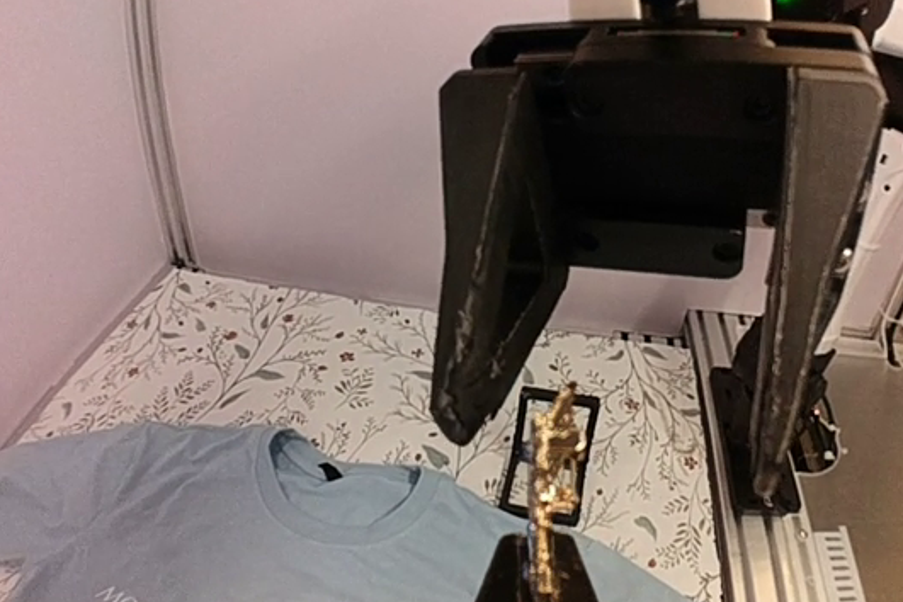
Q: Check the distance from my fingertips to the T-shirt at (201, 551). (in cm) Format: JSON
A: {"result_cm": 44.0}
